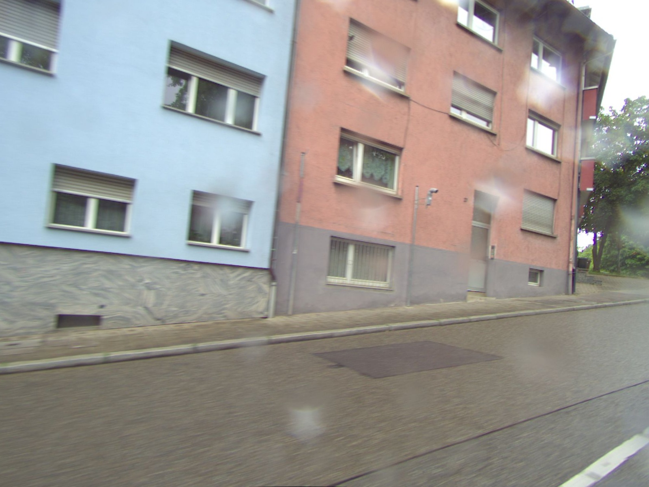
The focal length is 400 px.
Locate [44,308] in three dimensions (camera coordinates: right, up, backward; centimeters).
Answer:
(-476, -106, -650)

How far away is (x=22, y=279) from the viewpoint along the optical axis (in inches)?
252

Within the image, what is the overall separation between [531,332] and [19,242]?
30.8 ft

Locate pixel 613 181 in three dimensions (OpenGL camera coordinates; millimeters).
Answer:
(20198, 4155, -29236)

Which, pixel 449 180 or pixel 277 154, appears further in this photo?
pixel 449 180

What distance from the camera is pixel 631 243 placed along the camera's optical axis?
6561 cm

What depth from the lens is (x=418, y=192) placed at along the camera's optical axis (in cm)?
1159

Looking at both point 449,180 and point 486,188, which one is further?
point 486,188

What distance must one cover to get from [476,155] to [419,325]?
679 cm

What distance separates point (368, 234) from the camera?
10.6 metres

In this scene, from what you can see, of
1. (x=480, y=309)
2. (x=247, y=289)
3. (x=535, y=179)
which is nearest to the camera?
(x=247, y=289)

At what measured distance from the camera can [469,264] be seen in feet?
43.7

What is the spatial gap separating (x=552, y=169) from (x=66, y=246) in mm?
16018

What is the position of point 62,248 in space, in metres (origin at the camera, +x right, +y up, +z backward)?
(-4.53, -0.09, -6.66)

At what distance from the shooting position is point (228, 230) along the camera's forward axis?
8771 millimetres

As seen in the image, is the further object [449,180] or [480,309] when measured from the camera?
[449,180]

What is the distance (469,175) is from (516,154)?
2.66 metres

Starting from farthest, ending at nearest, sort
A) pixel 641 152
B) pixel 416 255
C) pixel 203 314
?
pixel 641 152 → pixel 416 255 → pixel 203 314

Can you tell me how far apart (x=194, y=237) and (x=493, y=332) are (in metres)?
6.21

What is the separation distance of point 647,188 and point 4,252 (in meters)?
32.7

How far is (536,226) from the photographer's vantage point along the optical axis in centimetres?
1515

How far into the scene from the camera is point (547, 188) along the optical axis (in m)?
15.4

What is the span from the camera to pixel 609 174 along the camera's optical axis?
93.9ft
